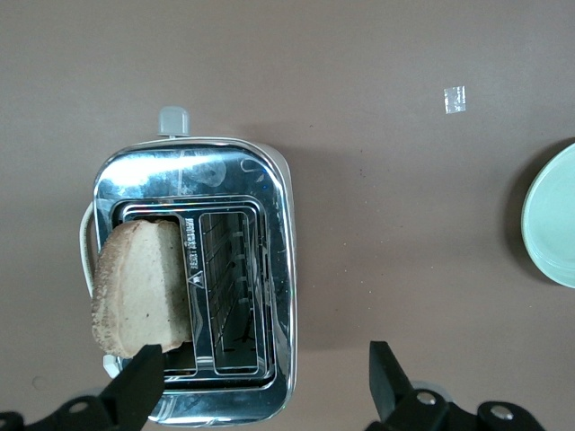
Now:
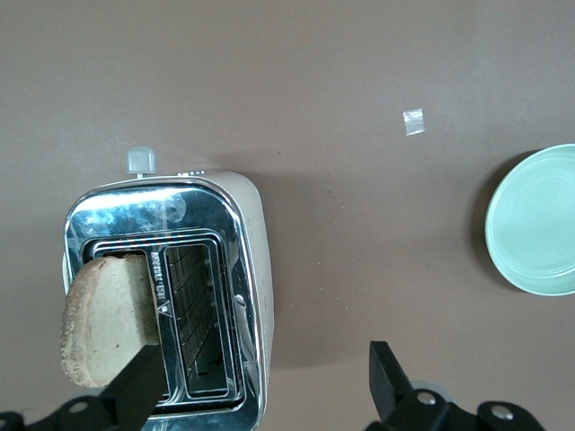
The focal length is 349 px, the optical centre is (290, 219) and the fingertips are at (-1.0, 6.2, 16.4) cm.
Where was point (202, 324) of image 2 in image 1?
[226, 300]
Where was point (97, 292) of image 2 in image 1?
[130, 256]
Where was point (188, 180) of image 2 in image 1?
[228, 141]
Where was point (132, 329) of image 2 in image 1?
[161, 299]
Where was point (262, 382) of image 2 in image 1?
[293, 363]
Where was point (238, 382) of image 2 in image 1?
[268, 360]
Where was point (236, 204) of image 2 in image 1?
[279, 171]
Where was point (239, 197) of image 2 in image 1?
[279, 165]
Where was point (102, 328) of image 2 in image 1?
[134, 295]
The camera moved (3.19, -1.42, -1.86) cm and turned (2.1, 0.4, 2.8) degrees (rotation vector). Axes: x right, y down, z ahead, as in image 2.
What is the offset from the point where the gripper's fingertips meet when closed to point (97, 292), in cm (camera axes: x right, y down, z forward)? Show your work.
Match in image 1: (130, 256)
Lens distortion: small
Without the rotation = (130, 256) rotated by (-2.1, -0.4, -2.8) degrees = (129, 277)
Shift in x = 129 - 97 = 32 px
Pixels from centre = 129 - 290 = -161 px
Depth = (focal length · move right - pixels from centre · move ahead) / shift = (349 · 3.19 - (-161) · (-1.86)) / 32 = (1113.31 - 299.46) / 32 = 813.85 / 32 = 25.4 cm
Right of the camera = (x - centre x) · depth / focal length = (97 - 290) · 25.4 / 349 = -14.0 cm
Down from the camera = (y - centre y) · depth / focal length = (292 - 219) · 25.4 / 349 = 5.3 cm
Offset = (right, down, depth) - fingertips = (-14.0, 5.3, 25.4) - (-1.0, 6.2, 16.4) = (-13.0, -0.9, 9.0) cm
If I closed now, would that point be between the fingertips? no
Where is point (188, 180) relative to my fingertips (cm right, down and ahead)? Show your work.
Match in image 1: (228, 141)
Lens distortion: small
Without the rotation = (228, 141) rotated by (-2.1, -0.4, -2.8) degrees = (223, 157)
Shift in x = 223 - 188 = 35 px
Pixels from centre = 223 - 290 = -67 px
Depth = (focal length · move right - pixels from centre · move ahead) / shift = (349 · 3.19 - (-67) · (-1.86)) / 35 = (1113.31 - 124.62) / 35 = 988.69 / 35 = 28.2 cm
Right of the camera = (x - centre x) · depth / focal length = (188 - 290) · 28.2 / 349 = -8.2 cm
Down from the camera = (y - centre y) · depth / focal length = (180 - 219) · 28.2 / 349 = -3.2 cm
Offset = (right, down, depth) - fingertips = (-8.2, -3.2, 28.2) - (-1.0, 6.2, 16.4) = (-7.2, -9.4, 11.8) cm
If I closed now, would that point be between the fingertips? no
